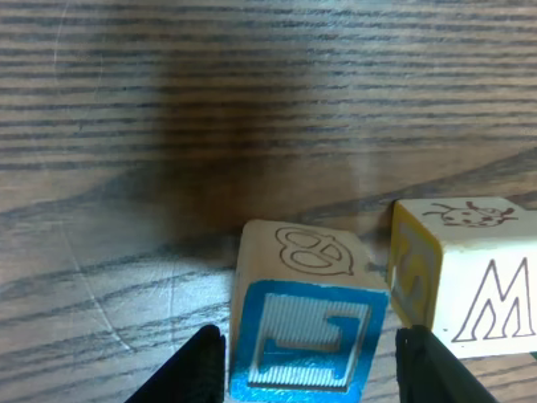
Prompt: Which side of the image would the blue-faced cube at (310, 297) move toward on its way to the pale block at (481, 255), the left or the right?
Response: right

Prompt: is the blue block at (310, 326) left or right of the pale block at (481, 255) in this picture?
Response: left

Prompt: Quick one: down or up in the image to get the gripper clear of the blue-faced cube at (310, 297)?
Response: down

